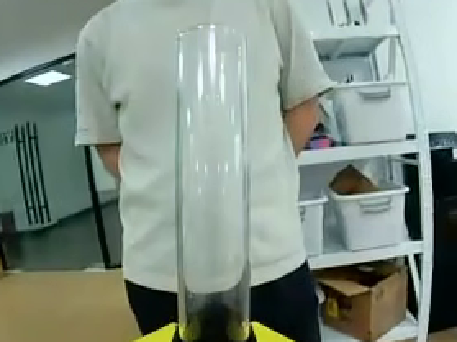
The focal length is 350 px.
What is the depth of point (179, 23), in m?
0.545
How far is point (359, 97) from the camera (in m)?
1.176
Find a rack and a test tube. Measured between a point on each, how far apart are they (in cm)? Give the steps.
Rack: pixel (362, 41), depth ≈ 127.7 cm
Test tube: pixel (212, 180), depth ≈ 10.0 cm
Difference across the image ≈ 89.1 cm
Depth difference = 127.7 − 10.0 = 117.7 cm
Straight-line distance = √(difference across the image² + depth difference²) = √(89.1² + 117.7²) = 147.6 cm
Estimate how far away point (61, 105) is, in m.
3.267
